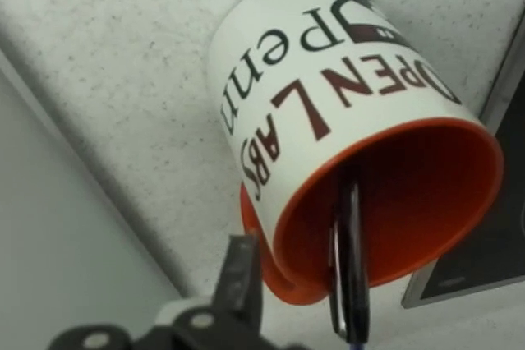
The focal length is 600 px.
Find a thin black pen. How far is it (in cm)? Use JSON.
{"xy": [352, 264], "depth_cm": 21.6}
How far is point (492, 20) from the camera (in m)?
0.291
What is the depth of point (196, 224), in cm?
32.2
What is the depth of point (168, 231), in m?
0.319
